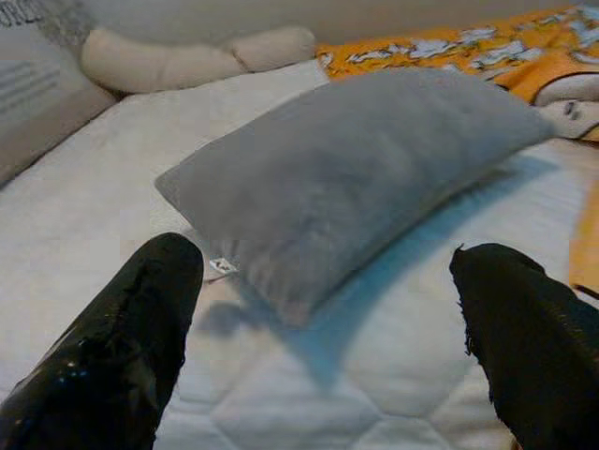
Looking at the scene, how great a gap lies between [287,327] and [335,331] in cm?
4.3

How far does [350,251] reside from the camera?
0.283m

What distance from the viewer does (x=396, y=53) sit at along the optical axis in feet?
3.576

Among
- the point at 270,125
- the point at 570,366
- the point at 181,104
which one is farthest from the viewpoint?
the point at 181,104

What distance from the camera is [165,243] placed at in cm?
9.3

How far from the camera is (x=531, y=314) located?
0.234ft

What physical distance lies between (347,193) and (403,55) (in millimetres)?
929

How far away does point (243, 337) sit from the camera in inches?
13.73

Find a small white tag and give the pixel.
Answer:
[221, 266]

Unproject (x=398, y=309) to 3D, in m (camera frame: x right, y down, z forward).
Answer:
(0.089, 0.078, 0.342)

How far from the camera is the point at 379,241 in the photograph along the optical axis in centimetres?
30.5

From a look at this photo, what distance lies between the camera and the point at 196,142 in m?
0.792

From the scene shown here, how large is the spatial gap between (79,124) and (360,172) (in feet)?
3.285

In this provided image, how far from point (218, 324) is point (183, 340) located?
0.961 feet

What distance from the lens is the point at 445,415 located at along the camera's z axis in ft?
0.996

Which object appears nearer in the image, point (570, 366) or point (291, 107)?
point (570, 366)

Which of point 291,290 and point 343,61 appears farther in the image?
point 343,61

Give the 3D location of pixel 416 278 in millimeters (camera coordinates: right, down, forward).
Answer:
(113, 53, 364)
